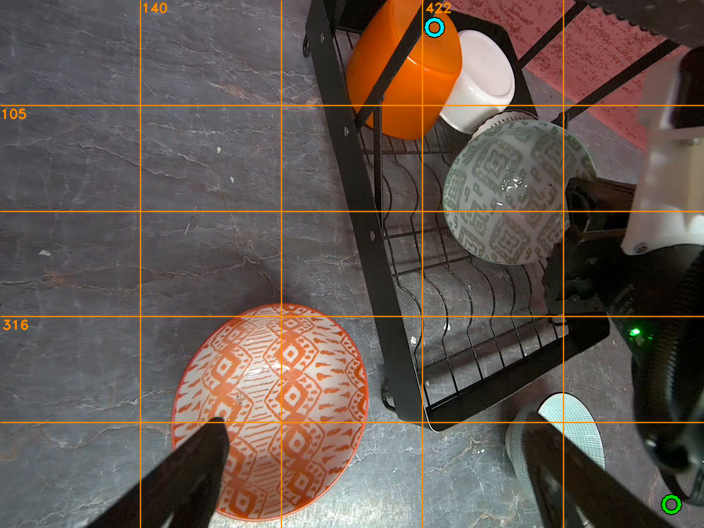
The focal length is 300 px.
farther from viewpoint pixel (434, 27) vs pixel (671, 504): Pixel (671, 504).
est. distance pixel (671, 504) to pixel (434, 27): 683 mm.
